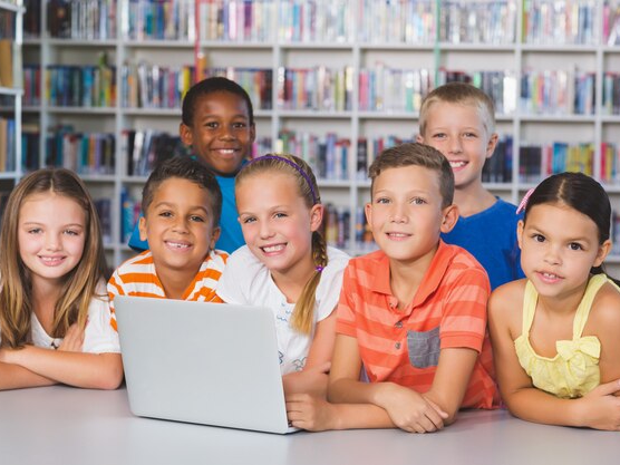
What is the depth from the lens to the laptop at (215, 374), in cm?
152.1
